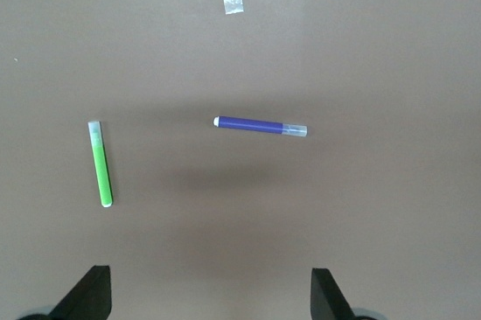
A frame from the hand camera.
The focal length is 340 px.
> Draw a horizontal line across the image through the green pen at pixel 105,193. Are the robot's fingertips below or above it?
The robot's fingertips appear below the green pen at pixel 105,193 in the image.
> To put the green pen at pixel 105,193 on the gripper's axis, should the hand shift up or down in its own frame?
Shift down.
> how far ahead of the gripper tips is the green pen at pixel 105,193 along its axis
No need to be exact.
34 centimeters.
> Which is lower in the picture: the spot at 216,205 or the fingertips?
In the picture, the fingertips appear lower than the spot at 216,205.
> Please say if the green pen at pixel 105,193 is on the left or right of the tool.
Left for the green pen at pixel 105,193.
